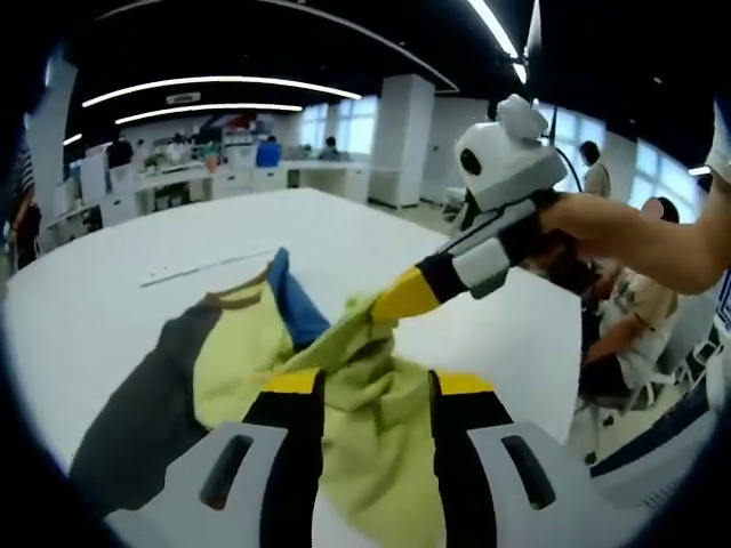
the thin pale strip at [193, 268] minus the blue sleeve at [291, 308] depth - 9.1 cm
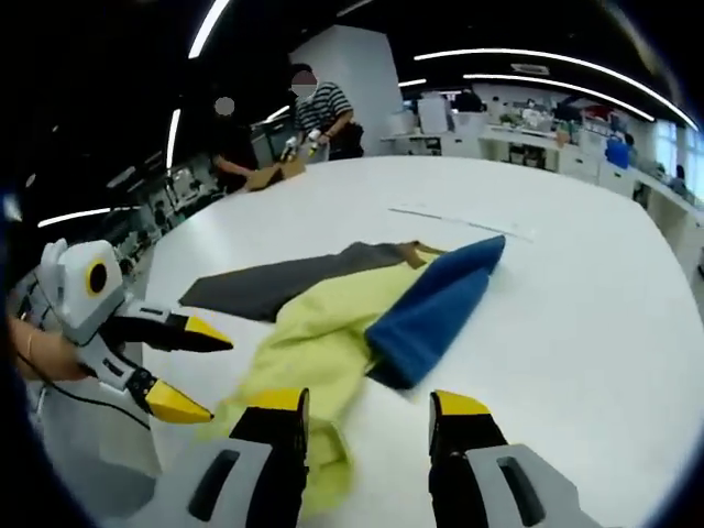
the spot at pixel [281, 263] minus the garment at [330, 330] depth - 18.0 cm
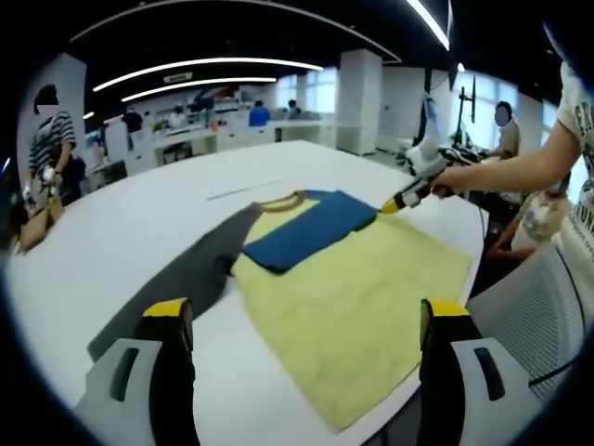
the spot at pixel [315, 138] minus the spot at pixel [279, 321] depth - 281.9 cm
